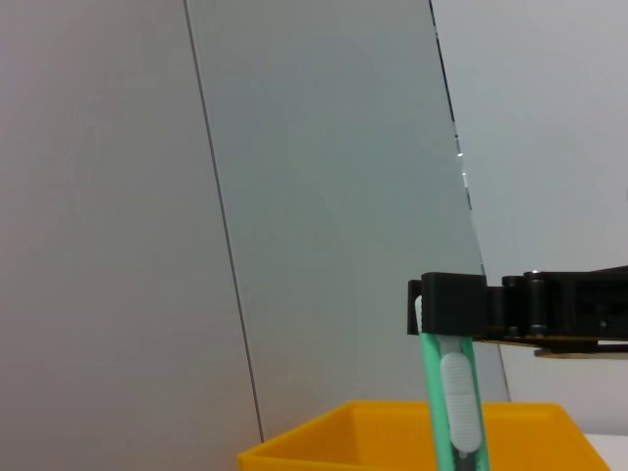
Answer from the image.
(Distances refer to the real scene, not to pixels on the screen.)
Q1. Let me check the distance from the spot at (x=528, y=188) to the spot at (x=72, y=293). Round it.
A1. ~0.55 m

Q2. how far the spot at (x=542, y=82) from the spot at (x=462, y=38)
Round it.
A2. ~0.12 m

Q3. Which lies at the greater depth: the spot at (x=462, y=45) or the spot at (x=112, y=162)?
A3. The spot at (x=462, y=45)

